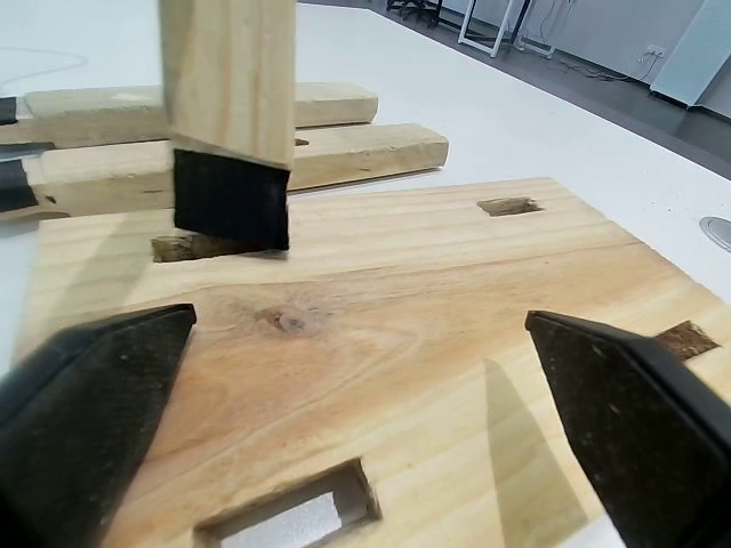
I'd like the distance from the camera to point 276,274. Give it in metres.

0.119 meters.

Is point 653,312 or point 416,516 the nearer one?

Point 416,516.

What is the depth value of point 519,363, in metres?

0.111 meters.

